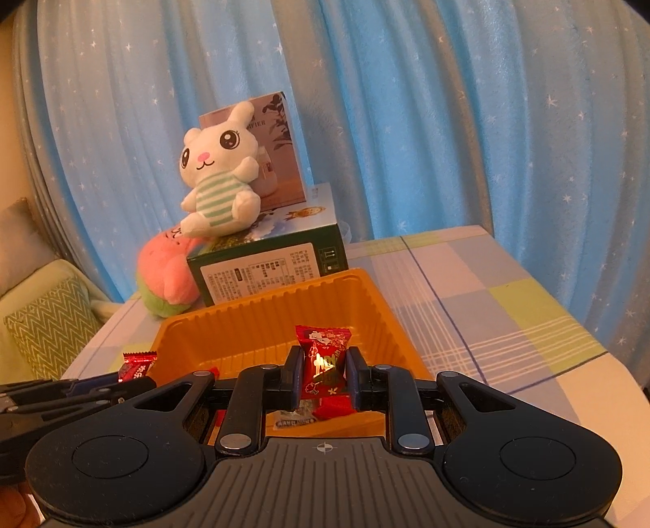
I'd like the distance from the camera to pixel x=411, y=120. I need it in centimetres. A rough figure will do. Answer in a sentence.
It's about 58 centimetres away.

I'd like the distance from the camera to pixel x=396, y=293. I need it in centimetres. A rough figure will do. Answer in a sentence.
It's about 43 centimetres away.

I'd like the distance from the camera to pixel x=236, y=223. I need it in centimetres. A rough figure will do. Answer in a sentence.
It's about 38 centimetres away.

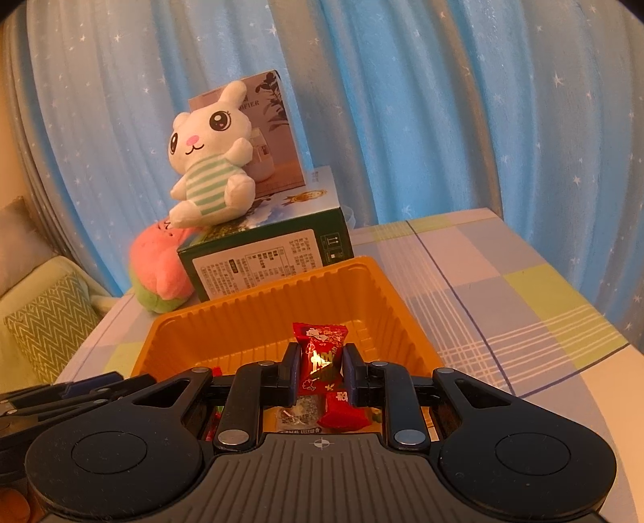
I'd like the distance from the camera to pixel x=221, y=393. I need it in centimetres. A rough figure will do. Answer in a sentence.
It's about 9 centimetres away.

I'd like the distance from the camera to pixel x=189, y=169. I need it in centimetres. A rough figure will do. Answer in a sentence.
It's about 33 centimetres away.

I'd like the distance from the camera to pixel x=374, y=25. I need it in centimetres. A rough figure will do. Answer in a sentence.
It's about 45 centimetres away.

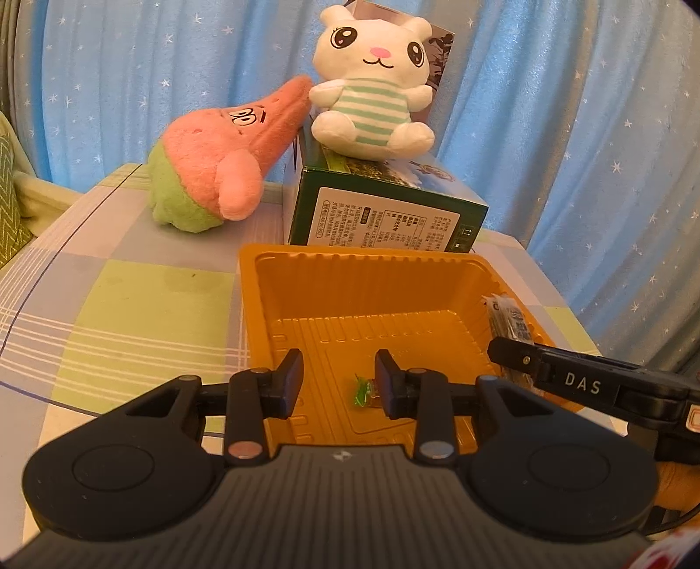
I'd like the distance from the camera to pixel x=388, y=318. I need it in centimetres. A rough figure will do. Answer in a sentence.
It's about 34 centimetres away.

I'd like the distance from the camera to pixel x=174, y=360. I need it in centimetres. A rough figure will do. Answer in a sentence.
It's about 24 centimetres away.

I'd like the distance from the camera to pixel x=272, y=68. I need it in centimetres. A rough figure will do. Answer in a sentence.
It's about 57 centimetres away.

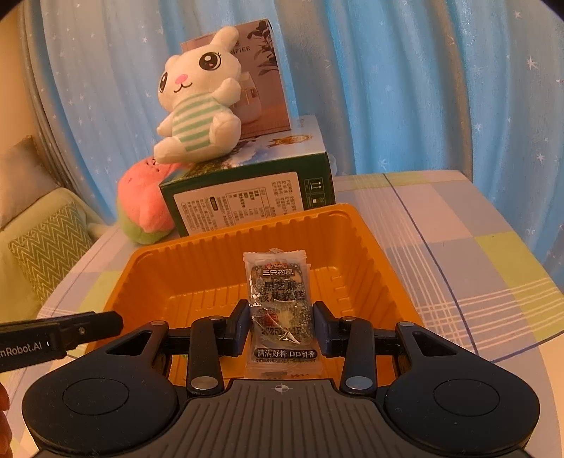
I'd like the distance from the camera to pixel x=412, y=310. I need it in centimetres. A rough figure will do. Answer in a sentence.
It's about 16 centimetres away.

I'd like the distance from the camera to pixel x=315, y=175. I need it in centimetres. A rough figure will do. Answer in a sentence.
It's about 27 centimetres away.

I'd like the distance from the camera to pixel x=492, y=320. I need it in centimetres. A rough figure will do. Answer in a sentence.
It's about 19 centimetres away.

